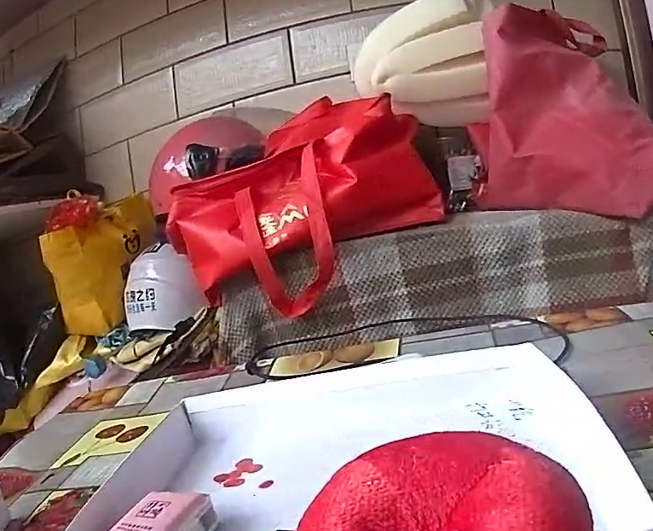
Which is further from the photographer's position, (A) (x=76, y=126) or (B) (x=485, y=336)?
(A) (x=76, y=126)

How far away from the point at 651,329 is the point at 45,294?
1.14 m

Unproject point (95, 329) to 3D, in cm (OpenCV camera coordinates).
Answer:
(-45.6, 9.7, 96.3)

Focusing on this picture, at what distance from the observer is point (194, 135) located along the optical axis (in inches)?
36.03

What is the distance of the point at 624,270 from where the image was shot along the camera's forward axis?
60.9cm

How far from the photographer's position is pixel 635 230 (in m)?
0.60

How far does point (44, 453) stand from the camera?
1.712 ft

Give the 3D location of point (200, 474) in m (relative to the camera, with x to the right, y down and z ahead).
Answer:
(-0.101, 0.152, 0.372)

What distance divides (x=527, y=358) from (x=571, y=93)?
45.2cm

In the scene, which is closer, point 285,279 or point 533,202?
point 533,202

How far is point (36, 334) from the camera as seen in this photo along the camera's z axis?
94.0cm

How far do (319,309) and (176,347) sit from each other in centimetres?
27.2

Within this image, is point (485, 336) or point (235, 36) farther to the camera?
point (235, 36)

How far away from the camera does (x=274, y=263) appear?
750 millimetres

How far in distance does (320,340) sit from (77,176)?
79.7 centimetres

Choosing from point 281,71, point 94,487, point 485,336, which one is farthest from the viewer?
point 281,71

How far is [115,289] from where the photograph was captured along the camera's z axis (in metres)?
0.96

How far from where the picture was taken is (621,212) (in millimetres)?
595

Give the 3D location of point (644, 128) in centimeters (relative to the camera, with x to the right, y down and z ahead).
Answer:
(40.0, -20.8, 59.5)

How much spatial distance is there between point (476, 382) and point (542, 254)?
1.081ft

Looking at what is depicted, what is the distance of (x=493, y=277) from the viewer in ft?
2.26

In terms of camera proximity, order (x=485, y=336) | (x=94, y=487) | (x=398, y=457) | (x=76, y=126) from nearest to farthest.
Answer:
(x=398, y=457) → (x=94, y=487) → (x=485, y=336) → (x=76, y=126)

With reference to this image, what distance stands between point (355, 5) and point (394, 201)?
55.7 cm
